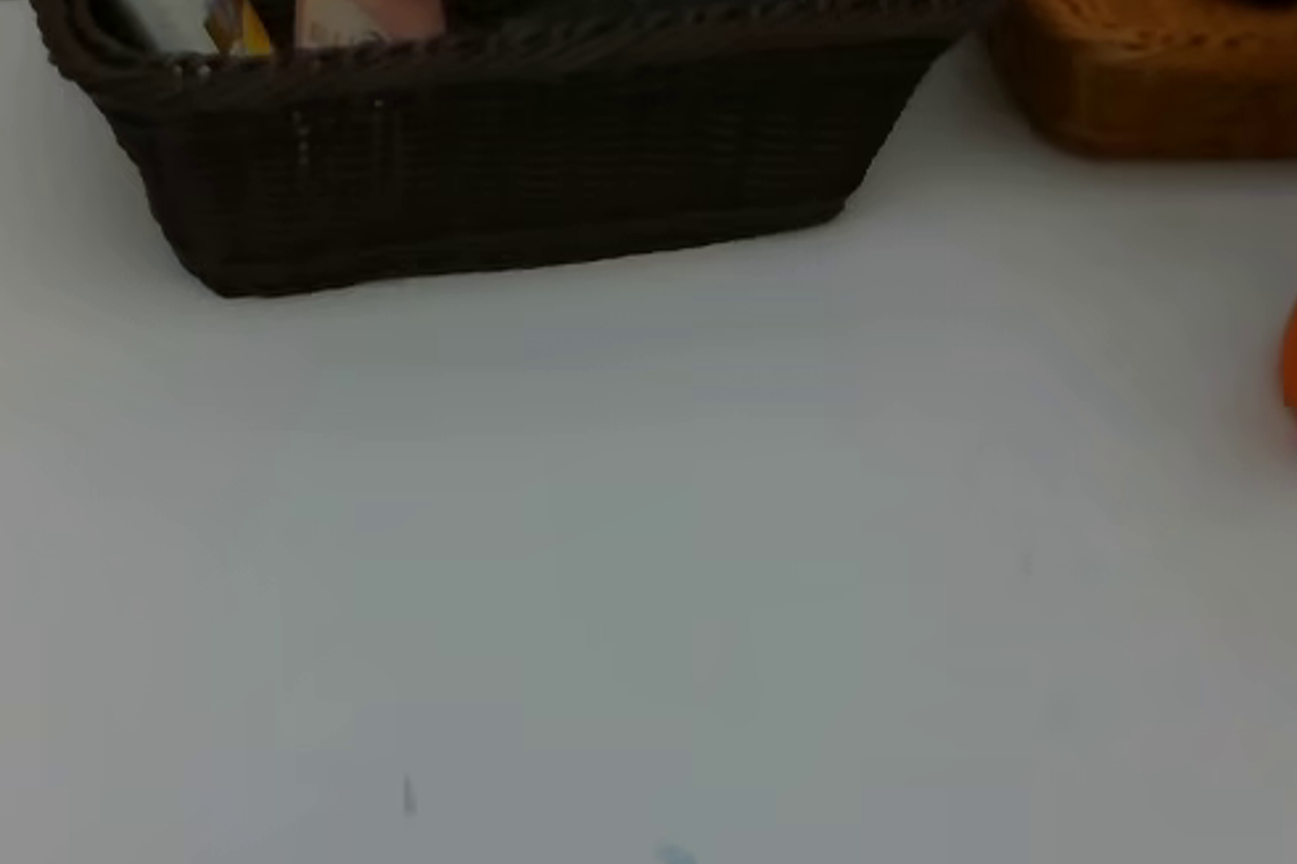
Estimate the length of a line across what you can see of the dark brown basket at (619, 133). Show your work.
Actual size ≈ 19.9 cm
Edge pixels: (106, 118), (896, 118)
Apparent size = 896 − 106 = 790 px
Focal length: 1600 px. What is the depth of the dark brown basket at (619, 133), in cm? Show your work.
Distance from the camera = focal length × actual size / apparent size = 1600 × 19.9 / 790 = 40.3 cm
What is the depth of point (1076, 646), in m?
0.372
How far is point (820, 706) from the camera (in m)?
0.356
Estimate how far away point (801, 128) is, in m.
0.414
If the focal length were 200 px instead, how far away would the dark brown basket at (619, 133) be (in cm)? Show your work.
Distance from the camera = focal length × actual size / apparent size = 200 × 19.9 / 790 = 5.0 cm
